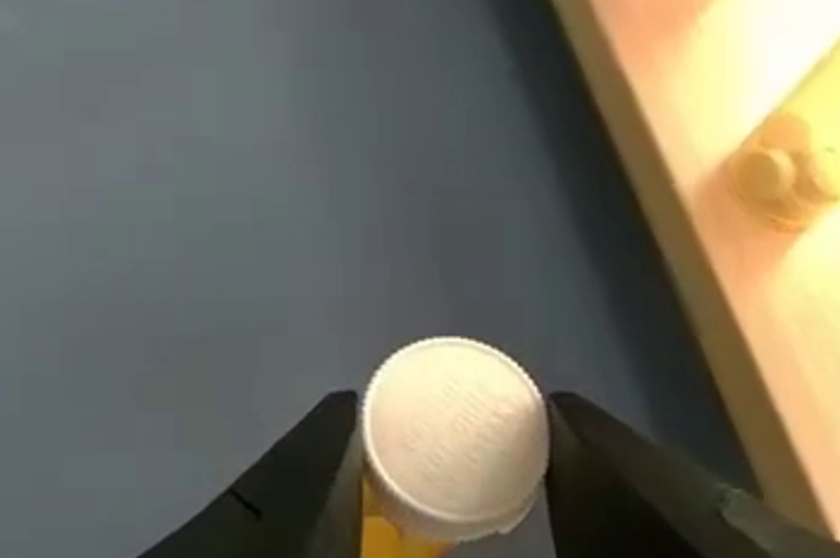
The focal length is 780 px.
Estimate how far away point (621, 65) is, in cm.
17.2
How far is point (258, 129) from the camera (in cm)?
20.3
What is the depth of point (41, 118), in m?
0.192
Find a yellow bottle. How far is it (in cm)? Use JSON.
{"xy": [440, 463], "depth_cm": 10.3}
